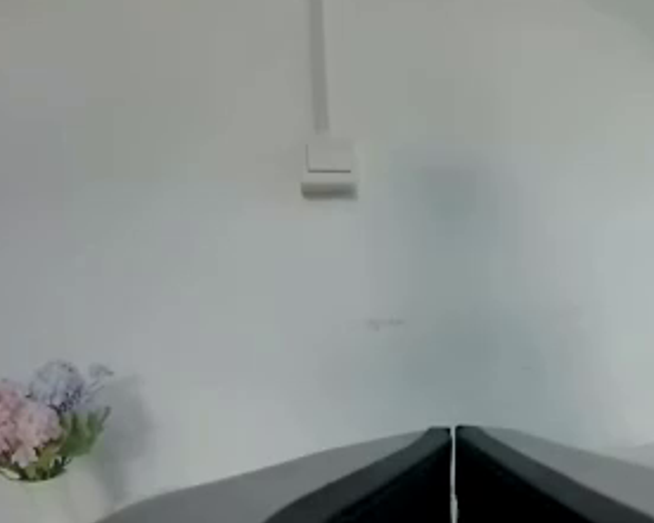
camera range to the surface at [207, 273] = 555 millimeters
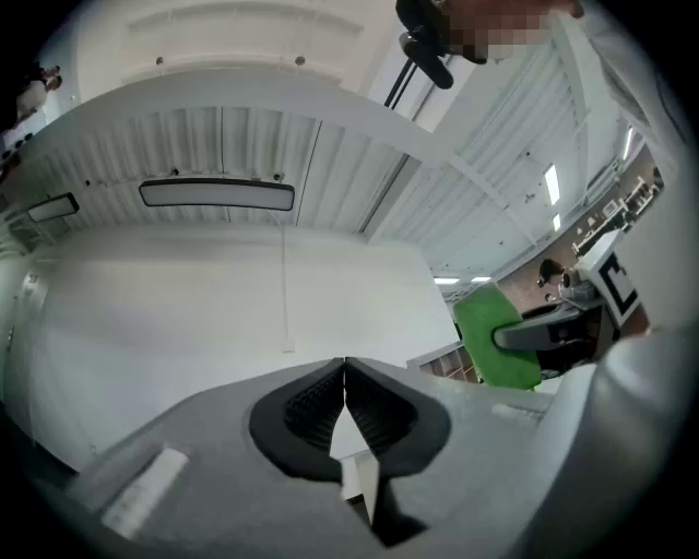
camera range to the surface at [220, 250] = 1280 millimeters
